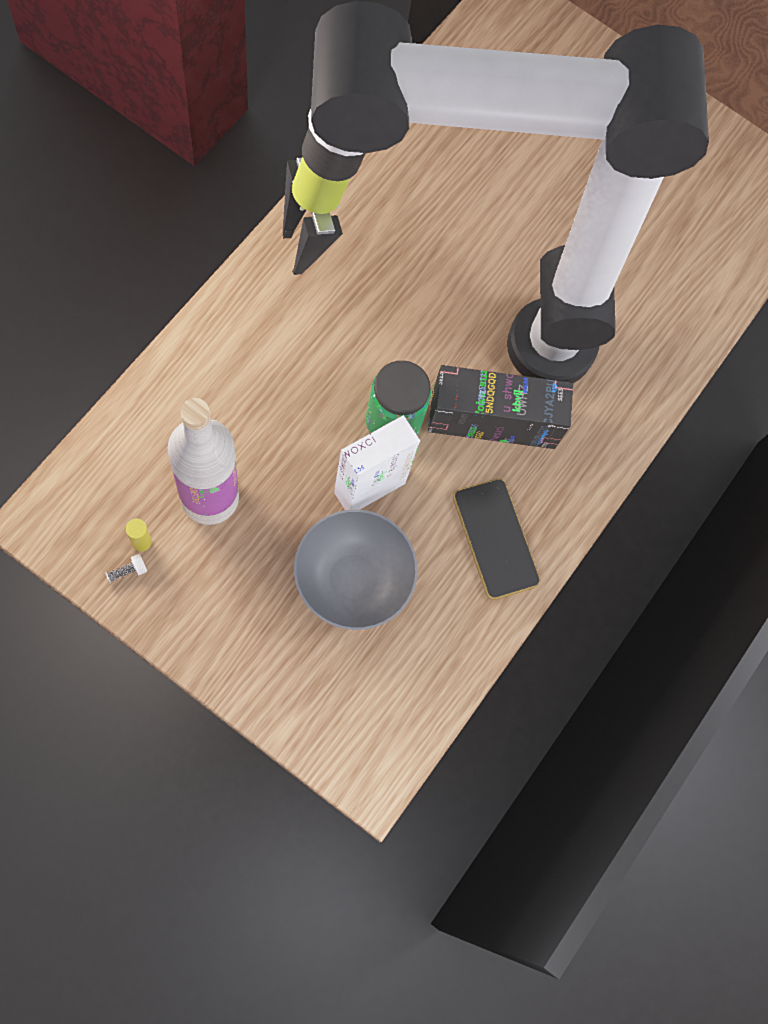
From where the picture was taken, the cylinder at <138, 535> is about 143 cm away.
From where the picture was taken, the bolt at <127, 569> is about 147 cm away.
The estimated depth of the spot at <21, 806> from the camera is 215 cm.
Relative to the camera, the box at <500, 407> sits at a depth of 150 cm.
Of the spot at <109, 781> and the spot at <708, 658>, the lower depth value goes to the spot at <708, 658>.
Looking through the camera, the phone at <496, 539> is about 153 cm away.
